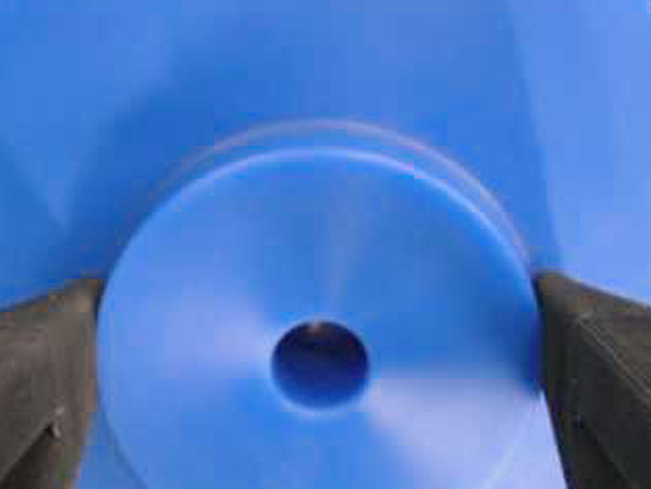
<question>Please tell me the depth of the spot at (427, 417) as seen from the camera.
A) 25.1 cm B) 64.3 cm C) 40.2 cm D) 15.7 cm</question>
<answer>D) 15.7 cm</answer>
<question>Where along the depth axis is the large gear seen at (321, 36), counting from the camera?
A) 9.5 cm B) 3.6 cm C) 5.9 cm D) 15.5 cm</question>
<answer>D) 15.5 cm</answer>
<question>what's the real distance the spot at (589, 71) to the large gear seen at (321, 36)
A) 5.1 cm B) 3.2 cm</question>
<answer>B) 3.2 cm</answer>
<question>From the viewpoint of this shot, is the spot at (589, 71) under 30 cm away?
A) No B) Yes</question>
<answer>B) Yes</answer>
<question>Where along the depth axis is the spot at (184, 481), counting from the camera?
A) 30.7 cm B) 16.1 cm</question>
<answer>B) 16.1 cm</answer>
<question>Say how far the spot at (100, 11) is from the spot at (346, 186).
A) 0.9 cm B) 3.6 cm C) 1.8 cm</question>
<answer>B) 3.6 cm</answer>
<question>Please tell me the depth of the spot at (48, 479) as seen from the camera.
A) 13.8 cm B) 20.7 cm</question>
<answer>A) 13.8 cm</answer>
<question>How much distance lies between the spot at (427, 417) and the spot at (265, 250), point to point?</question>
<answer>2.8 cm</answer>
